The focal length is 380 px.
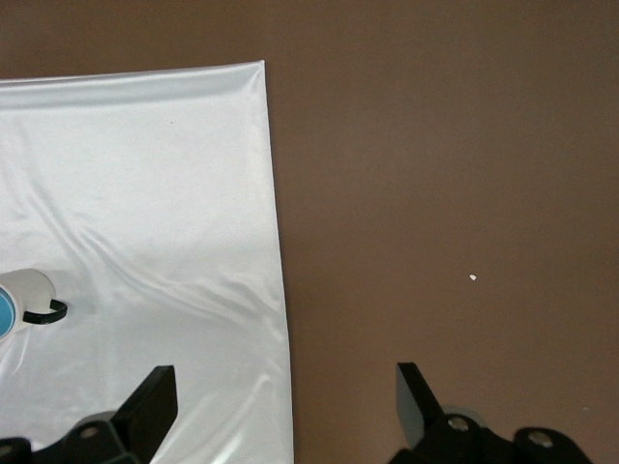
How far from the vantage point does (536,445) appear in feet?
0.305

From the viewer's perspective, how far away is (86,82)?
1.841 feet

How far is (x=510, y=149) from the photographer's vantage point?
568 millimetres

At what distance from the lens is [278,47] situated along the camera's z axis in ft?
1.822

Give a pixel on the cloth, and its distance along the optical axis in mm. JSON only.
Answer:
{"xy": [145, 174], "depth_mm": 578}

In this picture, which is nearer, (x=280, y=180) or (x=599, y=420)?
(x=280, y=180)

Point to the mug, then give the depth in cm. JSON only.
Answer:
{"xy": [27, 288], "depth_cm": 53.6}

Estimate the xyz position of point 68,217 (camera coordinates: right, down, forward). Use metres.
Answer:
(-0.385, -0.025, 0.586)

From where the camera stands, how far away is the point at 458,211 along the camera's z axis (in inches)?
22.79

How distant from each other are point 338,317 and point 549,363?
355mm

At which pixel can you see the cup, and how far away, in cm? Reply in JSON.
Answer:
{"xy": [3, 314], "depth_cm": 49.2}

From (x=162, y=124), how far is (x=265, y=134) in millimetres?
159

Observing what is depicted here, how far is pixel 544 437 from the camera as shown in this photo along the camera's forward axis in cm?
9.4

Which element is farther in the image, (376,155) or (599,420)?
(599,420)

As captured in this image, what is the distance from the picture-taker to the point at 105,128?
570mm

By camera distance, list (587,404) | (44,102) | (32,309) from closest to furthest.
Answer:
(32,309)
(44,102)
(587,404)

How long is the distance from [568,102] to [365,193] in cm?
33.4

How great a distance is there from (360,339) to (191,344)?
10.77 inches

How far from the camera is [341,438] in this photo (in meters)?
0.623

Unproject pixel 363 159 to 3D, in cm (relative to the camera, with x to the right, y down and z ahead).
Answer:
(7.8, -11.4, 57.2)
